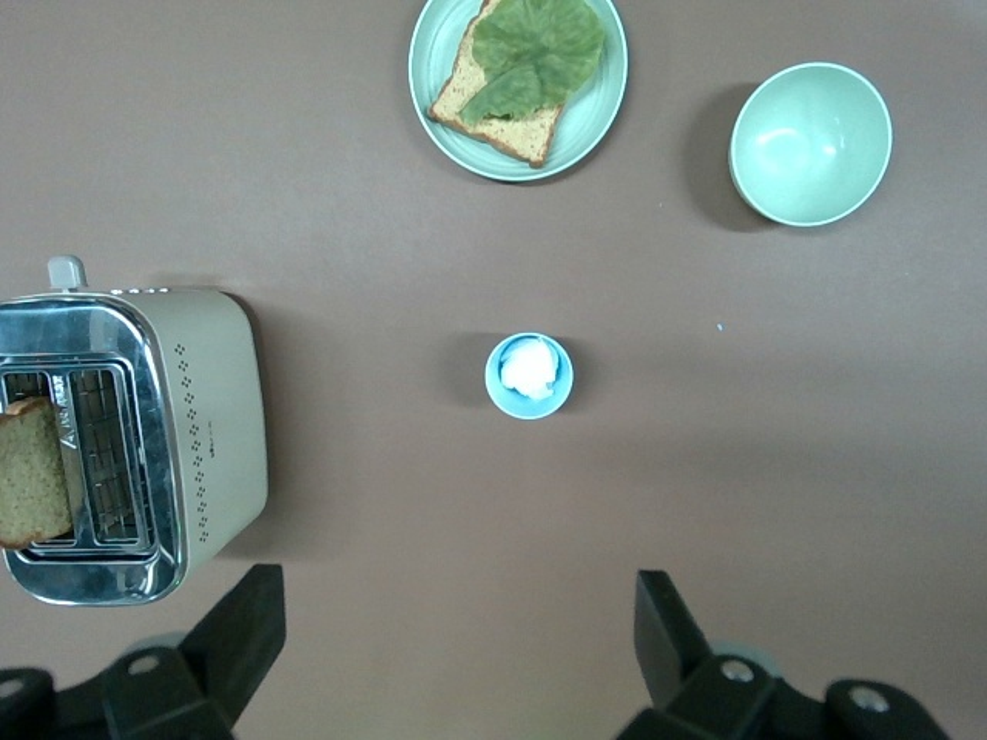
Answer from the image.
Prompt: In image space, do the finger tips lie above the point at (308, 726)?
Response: Yes.

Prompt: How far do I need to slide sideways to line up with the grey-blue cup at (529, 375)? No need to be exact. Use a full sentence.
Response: The arm's lateral step to align the jaws with the grey-blue cup at (529, 375) is 4 cm right.

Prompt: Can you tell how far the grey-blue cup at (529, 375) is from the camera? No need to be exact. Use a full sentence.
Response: The distance from the camera to the grey-blue cup at (529, 375) is 58 cm.

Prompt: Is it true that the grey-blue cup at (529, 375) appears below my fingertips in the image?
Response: No.

